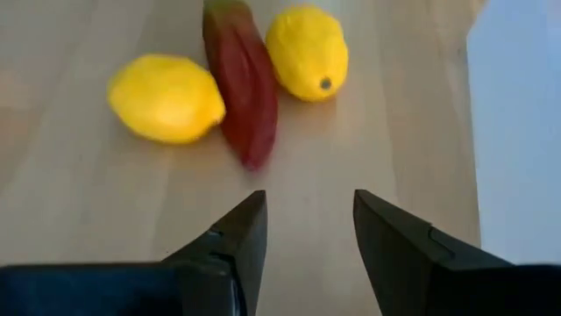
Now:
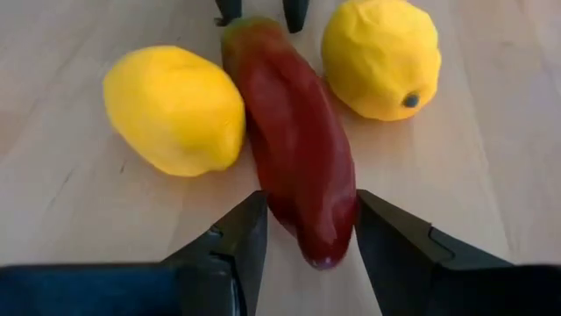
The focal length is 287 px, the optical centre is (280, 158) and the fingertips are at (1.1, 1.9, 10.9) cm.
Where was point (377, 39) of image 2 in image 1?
[299, 41]
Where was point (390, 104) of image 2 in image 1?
[310, 88]
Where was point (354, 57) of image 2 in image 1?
[284, 55]
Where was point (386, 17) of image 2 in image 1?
[306, 26]
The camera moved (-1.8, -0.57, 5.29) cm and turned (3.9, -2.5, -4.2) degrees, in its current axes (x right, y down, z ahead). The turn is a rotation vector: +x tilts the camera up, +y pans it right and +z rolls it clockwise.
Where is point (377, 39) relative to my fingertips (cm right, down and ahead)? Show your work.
In image 1: (299, 41)
Lens distortion: small
Without the rotation = (299, 41) rotated by (-3.9, 2.5, 4.2) degrees = (319, 65)
Parallax in x = 319 - 377 = -58 px
Pixels from centre = 319 - 280 = 39 px
Depth = (focal length * move right - pixels from centre * move ahead) / parallax = (287 * (-1.8) - 39 * 5.29) / (-58) = (-516.6 - 206.31) / (-58) = -722.91 / (-58) = 12.5 cm
Right of the camera = (x - centre x) * depth / focal length = (377 - 280) * 12.5 / 287 = 4.2 cm
Down from the camera = (y - centre y) * depth / focal length = (39 - 158) * 12.5 / 287 = -5.2 cm
From the fingertips = (right, down, depth) - fingertips = (4.2, -5.2, 12.5) - (1.1, 1.9, 10.9) = (3.1, -7.1, 1.6) cm
Between the fingers? no
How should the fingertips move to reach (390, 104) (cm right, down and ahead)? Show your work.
In image 1: (310, 88)
Lens distortion: small
Without the rotation = (310, 88) rotated by (-3.9, 2.5, 4.2) degrees = (327, 111)
Parallax in x = 327 - 390 = -63 px
Pixels from centre = 327 - 280 = 47 px
Depth = (focal length * move right - pixels from centre * move ahead) / parallax = (287 * (-1.8) - 47 * 5.29) / (-63) = (-516.6 - 248.63) / (-63) = -765.23 / (-63) = 12.1 cm
Right of the camera = (x - centre x) * depth / focal length = (390 - 280) * 12.1 / 287 = 4.6 cm
Down from the camera = (y - centre y) * depth / focal length = (104 - 158) * 12.1 / 287 = -2.3 cm
From the fingertips = (right, down, depth) - fingertips = (4.6, -2.3, 12.1) - (1.1, 1.9, 10.9) = (3.5, -4.2, 1.2) cm
Between the fingers? no
